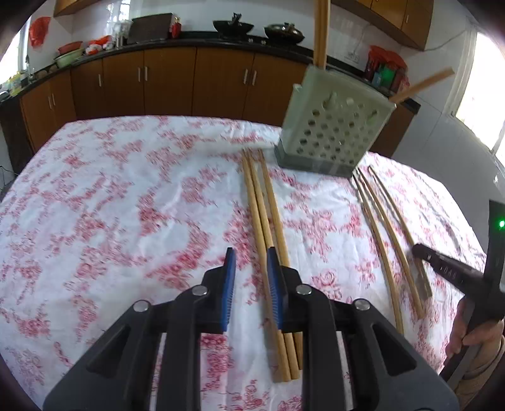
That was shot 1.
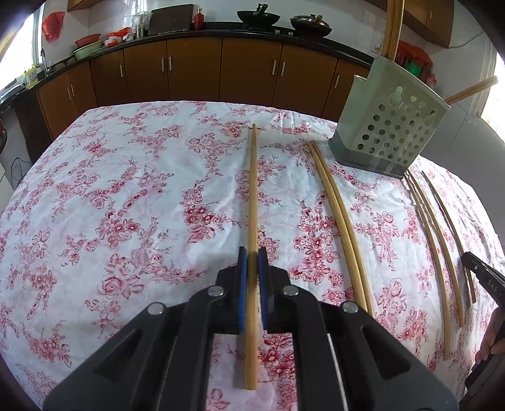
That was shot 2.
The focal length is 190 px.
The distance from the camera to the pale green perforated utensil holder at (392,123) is sixteen centimetres.
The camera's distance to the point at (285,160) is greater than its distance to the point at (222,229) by six centimetres.
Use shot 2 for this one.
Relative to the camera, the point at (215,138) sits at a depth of twenty-one centimetres.
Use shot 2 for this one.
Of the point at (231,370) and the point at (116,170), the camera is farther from the point at (116,170).
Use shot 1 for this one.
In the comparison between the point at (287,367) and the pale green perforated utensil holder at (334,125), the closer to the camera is the point at (287,367).
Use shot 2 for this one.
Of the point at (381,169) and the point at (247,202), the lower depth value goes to the point at (247,202).
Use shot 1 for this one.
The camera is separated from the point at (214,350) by ten centimetres.
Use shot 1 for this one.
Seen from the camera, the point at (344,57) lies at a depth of one hundred thirty centimetres.
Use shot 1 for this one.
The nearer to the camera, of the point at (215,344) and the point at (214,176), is the point at (215,344).
